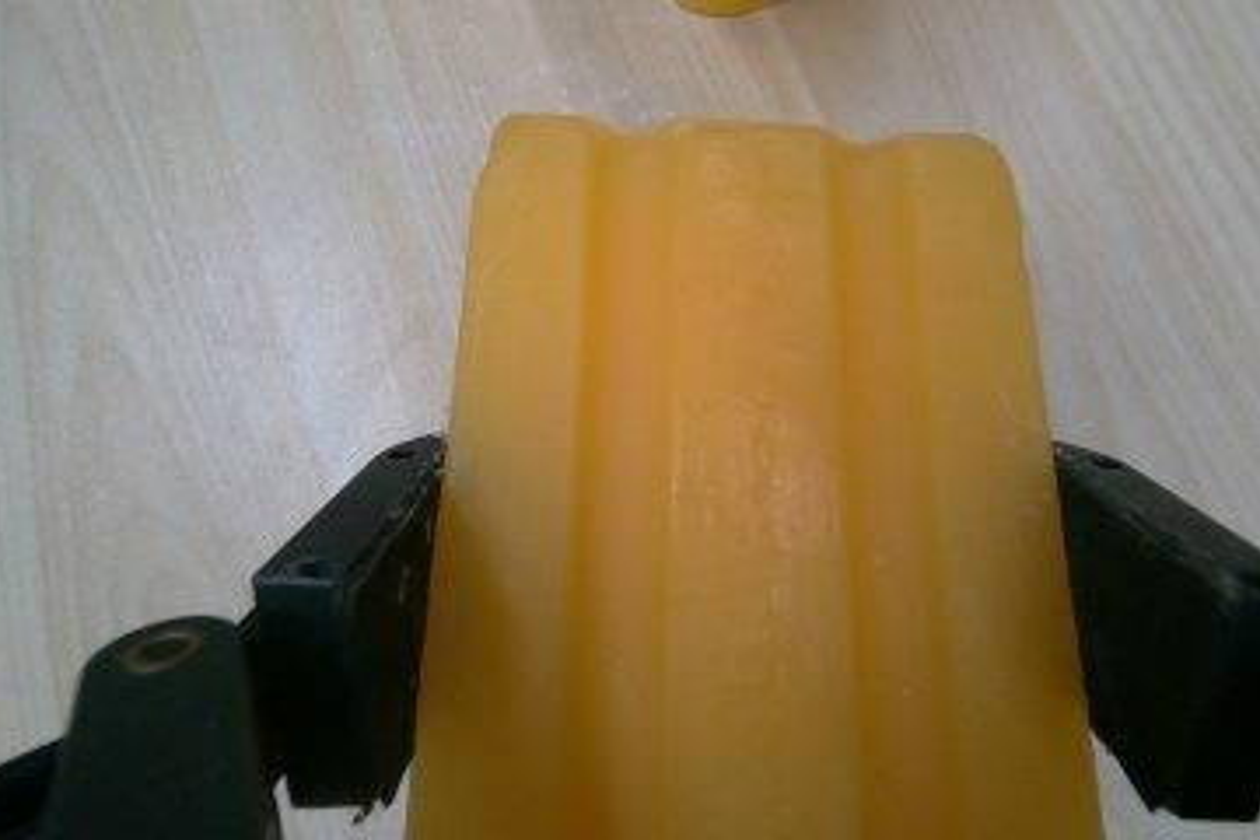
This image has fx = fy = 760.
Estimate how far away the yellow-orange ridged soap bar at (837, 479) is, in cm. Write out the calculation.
Real size ~ 6.5 cm
Opposite edges: (446, 479), (1051, 479)
Apparent size = 1051 - 446 = 605 px
Distance = focal length * real size / apparent size = 760 * 6.5 / 605 = 8.2 cm
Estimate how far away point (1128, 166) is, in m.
0.17
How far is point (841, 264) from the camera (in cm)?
8.8
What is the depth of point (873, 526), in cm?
8.0
